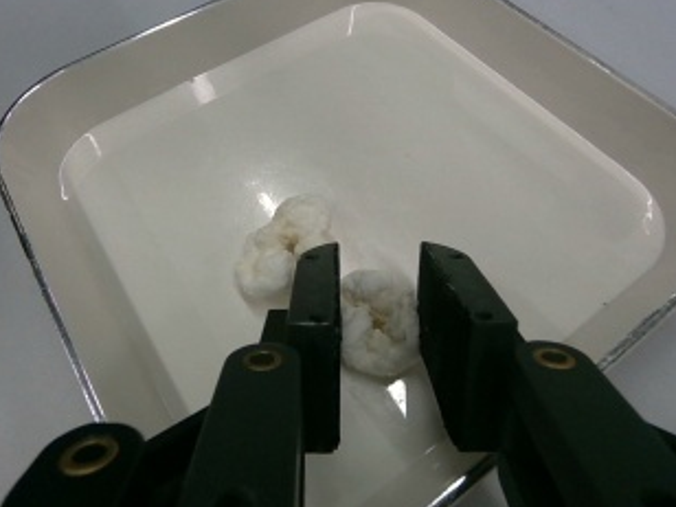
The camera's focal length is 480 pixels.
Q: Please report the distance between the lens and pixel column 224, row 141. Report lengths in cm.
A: 14.5
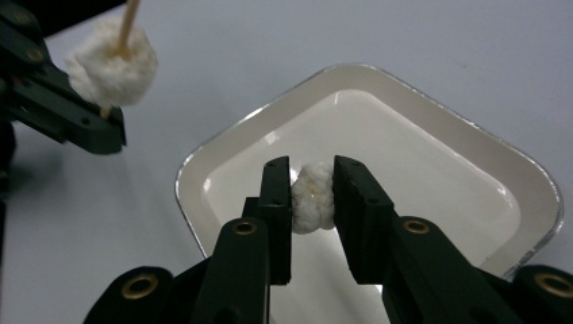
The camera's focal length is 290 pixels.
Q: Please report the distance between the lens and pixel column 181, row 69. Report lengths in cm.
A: 27.3
